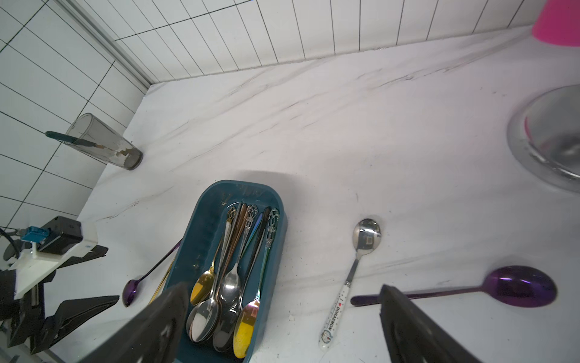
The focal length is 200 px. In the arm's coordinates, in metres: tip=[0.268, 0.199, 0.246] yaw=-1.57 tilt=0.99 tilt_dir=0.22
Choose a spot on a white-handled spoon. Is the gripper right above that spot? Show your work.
White-handled spoon: at (342, 295)
Going straight down, the gripper lands at: (332, 299)
Gap right in the picture: about 0.014 m
Gap up in the picture: about 0.004 m
Picture right, in the arm's axes = (cos(yaw), sin(yaw)) = (cos(-1.57), sin(-1.57)) = (0.001, -1.000)
Picture up, in the arm's axes = (-sin(yaw), cos(yaw)) = (1.000, 0.001)
Move = gap right * picture right + gap up * picture up = 0.014 * (0.001, -1.000) + 0.004 * (1.000, 0.001) = (0.004, -0.014) m
Goal = tip + move = (0.268, 0.199) + (0.004, -0.014) = (0.272, 0.185) m
Distance to move = sqrt(0.004^2 + (-0.014)^2) = 0.015 m
Lined up (within 0.02 m)? 0.015 < 0.02, so yes
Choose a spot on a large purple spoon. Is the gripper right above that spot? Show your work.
Large purple spoon: at (517, 286)
Going straight down, the gripper lands at: (332, 299)
Gap right in the picture: about 0.200 m
Gap up in the picture: about 0.014 m
Picture right, in the arm's axes = (cos(yaw), sin(yaw)) = (cos(-1.57), sin(-1.57)) = (0.001, -1.000)
Picture up, in the arm's axes = (-sin(yaw), cos(yaw)) = (1.000, 0.001)
Move = gap right * picture right + gap up * picture up = 0.200 * (0.001, -1.000) + 0.014 * (1.000, 0.001) = (0.014, -0.200) m
Goal = tip + move = (0.268, 0.199) + (0.014, -0.200) = (0.282, -0.001) m
Distance to move = sqrt(0.014^2 + (-0.200)^2) = 0.200 m
Lined up (within 0.02 m)? 0.200 >= 0.02, so no
